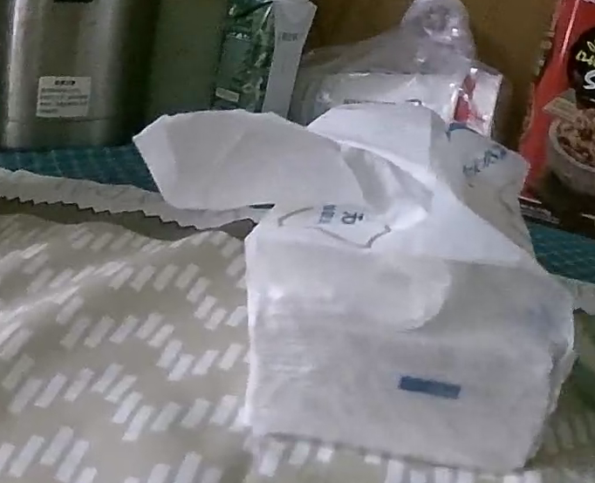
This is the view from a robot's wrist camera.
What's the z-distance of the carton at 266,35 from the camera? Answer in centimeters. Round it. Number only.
40
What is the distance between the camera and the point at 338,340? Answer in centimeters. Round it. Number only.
17
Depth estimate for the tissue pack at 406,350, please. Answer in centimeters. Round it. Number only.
16
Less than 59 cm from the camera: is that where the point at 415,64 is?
Yep.
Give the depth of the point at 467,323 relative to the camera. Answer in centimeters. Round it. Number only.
16
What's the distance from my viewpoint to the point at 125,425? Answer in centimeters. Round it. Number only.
18
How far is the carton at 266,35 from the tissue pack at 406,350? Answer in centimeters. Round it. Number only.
29
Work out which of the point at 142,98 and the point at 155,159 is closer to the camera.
point at 155,159
